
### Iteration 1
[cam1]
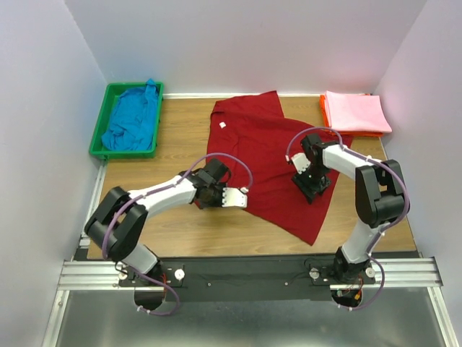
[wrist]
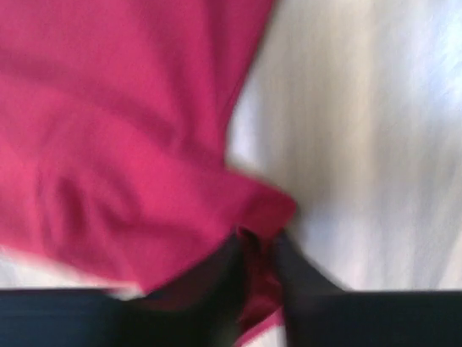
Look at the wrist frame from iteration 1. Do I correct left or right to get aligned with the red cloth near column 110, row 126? Left

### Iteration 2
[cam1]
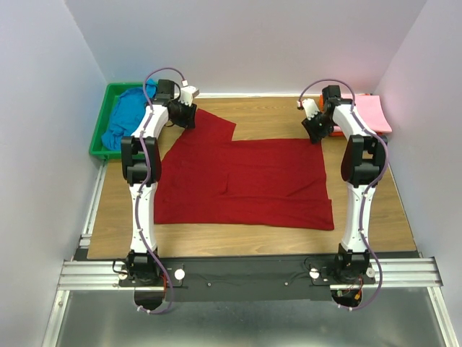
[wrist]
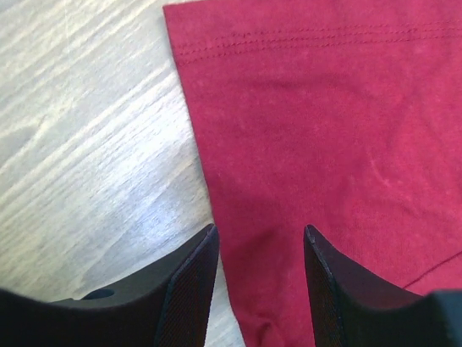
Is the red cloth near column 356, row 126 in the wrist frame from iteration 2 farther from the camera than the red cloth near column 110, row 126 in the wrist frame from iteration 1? Yep
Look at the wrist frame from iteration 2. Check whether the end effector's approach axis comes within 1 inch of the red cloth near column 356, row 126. Nope
